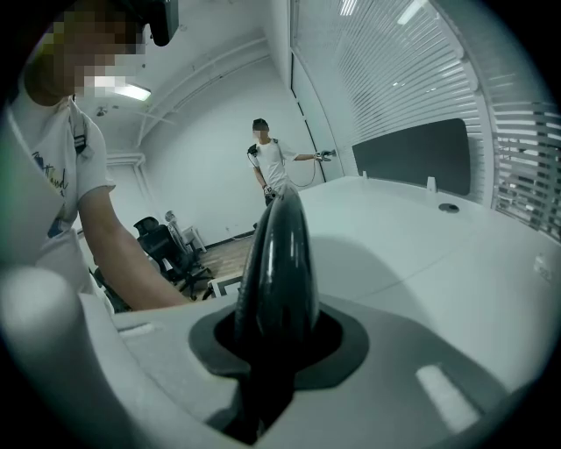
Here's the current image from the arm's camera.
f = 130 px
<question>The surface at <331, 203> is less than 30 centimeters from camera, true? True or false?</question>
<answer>False.</answer>
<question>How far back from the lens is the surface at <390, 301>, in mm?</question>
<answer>Approx. 144 millimeters.</answer>
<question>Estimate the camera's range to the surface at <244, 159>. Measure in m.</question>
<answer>Approx. 2.300 meters.</answer>
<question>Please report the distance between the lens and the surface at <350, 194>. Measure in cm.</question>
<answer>Approx. 64.9 centimeters.</answer>
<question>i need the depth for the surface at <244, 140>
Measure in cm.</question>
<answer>Approx. 217.8 centimeters.</answer>
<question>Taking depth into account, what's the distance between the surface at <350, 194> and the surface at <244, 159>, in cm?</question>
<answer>Approx. 225.2 centimeters.</answer>
